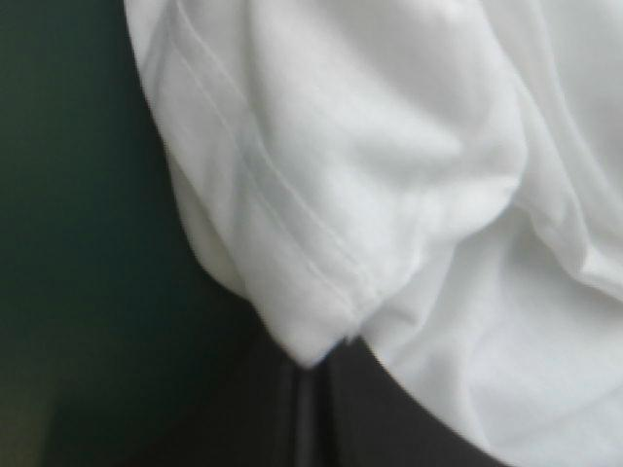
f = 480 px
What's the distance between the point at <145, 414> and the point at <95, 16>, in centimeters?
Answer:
10.4
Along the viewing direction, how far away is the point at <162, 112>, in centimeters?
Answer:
11.2
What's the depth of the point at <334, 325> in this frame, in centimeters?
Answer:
9.9
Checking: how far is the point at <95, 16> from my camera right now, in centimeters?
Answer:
13.1
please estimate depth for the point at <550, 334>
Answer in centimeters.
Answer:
13.8
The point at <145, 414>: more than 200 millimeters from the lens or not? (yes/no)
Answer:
No.
